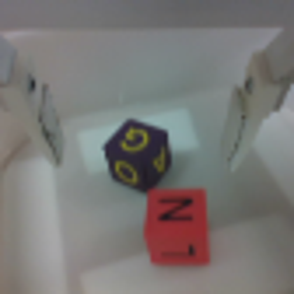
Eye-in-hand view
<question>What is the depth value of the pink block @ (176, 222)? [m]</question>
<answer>0.194m</answer>
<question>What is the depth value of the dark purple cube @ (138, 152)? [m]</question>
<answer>0.232m</answer>
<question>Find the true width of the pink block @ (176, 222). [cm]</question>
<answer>3.1cm</answer>
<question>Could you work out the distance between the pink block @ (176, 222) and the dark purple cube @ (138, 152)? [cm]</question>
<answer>5.7cm</answer>
